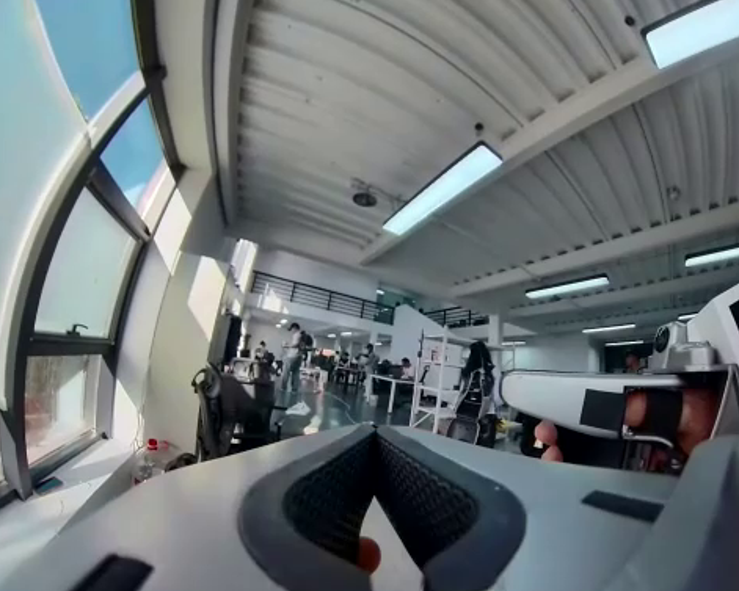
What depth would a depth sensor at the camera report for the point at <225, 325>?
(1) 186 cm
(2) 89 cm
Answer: 1
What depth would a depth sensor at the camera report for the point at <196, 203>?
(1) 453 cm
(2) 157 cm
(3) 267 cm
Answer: 2
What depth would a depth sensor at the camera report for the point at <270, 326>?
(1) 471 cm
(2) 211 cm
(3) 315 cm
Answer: 1
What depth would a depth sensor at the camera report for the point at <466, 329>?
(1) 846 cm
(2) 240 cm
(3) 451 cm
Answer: 3
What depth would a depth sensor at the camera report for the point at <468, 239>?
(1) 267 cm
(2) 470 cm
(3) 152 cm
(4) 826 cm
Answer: 1
